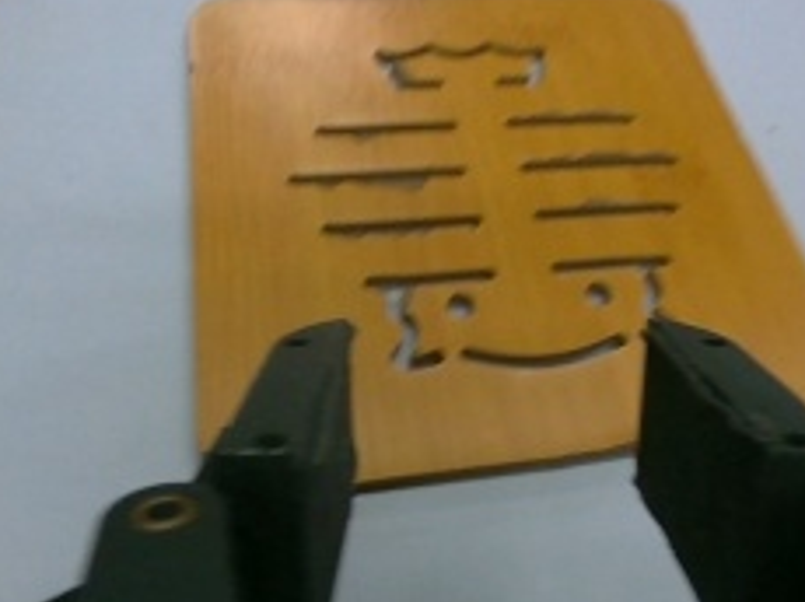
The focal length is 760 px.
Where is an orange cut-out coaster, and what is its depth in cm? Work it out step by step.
Position in the image: (481, 187)
Edges: (197, 241), (789, 230)
Apparent size = sqrt((789 - 197)**2 + (241 - 230)**2) = 592 px
Real size ~ 14.0 cm
Distance from the camera = focal length * real size / apparent size = 760 * 14.0 / 592 = 18.0 cm
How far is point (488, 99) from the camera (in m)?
0.198
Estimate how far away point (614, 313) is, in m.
0.166
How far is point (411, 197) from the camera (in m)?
0.177
